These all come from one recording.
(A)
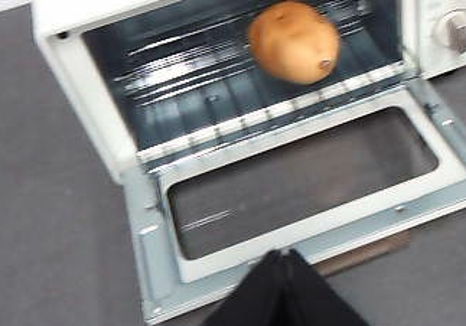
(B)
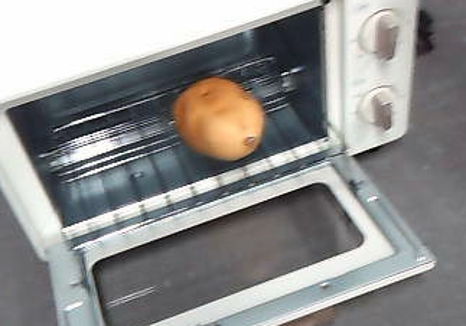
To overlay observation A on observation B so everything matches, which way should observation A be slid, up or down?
down
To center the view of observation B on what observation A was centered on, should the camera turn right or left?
left
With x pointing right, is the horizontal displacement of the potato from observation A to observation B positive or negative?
negative
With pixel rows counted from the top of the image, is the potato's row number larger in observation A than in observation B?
no
